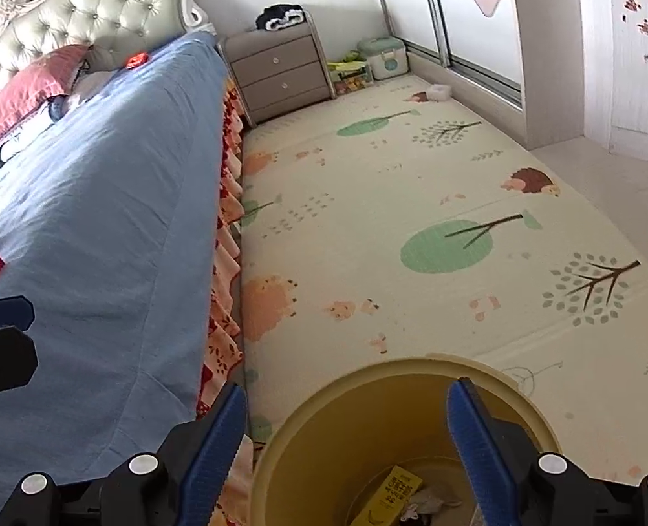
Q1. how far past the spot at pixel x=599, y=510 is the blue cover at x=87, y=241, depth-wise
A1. approximately 33.2 centimetres

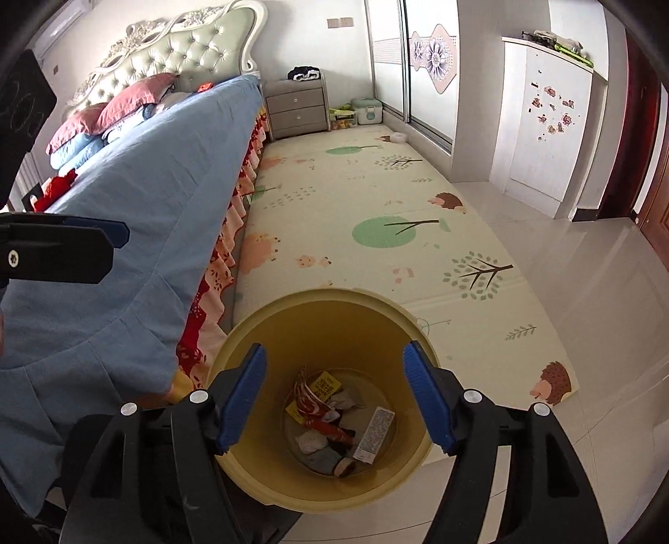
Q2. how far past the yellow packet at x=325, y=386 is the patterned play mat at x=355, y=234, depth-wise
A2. approximately 33.5 centimetres

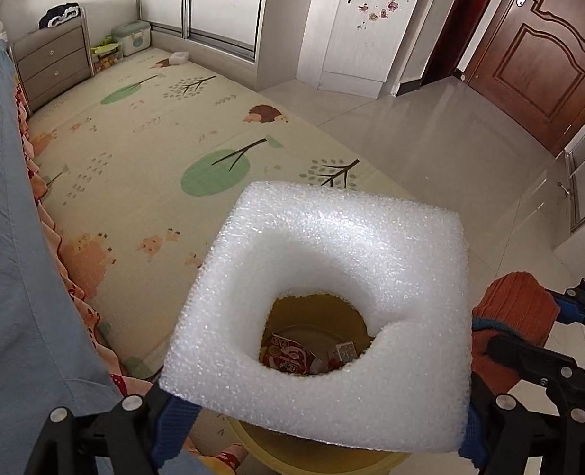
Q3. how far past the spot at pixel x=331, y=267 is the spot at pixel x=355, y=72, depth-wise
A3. approximately 97.6 centimetres

